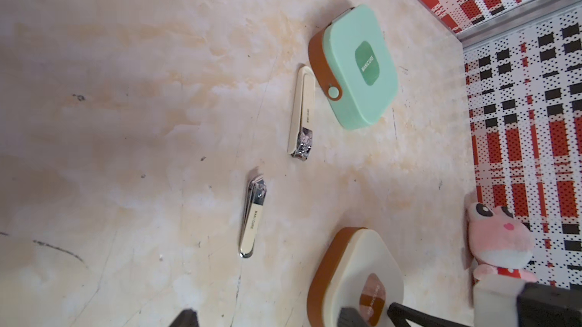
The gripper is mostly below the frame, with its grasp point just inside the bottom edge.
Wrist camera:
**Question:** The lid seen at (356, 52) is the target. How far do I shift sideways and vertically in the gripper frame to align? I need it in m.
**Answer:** 0.092 m right and 0.075 m up

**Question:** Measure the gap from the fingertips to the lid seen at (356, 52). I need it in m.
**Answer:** around 0.258 m

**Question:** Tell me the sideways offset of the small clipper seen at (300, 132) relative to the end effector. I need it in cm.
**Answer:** 3.0 cm right

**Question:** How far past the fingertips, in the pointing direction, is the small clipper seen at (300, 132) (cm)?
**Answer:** around 15.9 cm

